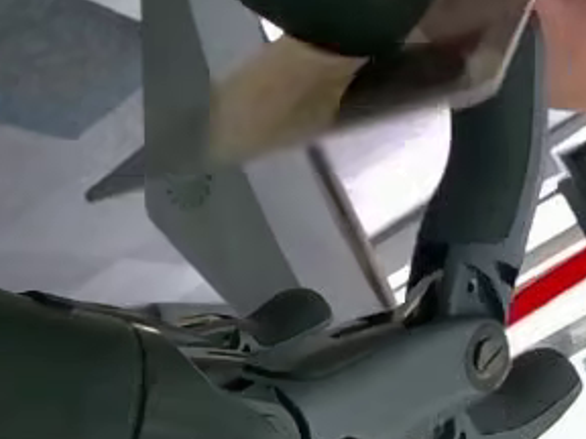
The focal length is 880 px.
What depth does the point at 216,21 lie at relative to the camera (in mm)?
1496

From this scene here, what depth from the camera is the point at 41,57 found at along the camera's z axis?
5.979 feet

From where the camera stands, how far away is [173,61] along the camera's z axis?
144.6 centimetres

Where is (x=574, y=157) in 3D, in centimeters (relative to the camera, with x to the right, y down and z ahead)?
(119.7, -26.1, 358.8)

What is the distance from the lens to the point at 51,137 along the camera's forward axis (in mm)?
2098

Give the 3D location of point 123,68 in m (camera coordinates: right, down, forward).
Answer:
(-0.362, -0.333, 1.958)

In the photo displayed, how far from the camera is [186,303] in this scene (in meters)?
3.474

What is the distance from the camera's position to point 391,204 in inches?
136.46

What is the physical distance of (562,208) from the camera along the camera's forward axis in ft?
12.514

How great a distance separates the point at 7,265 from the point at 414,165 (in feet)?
4.657

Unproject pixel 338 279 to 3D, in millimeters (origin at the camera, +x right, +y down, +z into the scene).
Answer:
(76, 92, 1392)

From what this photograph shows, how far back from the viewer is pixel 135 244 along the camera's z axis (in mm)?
2819

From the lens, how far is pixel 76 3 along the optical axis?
1.714 metres
